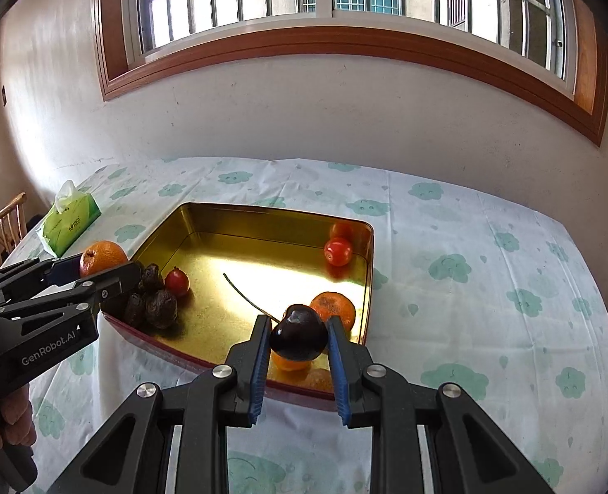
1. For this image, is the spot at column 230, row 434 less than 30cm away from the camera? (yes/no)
yes
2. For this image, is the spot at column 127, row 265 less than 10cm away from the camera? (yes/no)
no
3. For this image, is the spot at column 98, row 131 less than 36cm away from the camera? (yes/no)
no
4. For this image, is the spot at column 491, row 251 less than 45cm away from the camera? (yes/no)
yes
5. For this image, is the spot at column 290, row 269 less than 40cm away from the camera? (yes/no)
yes
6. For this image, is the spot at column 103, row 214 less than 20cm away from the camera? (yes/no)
no
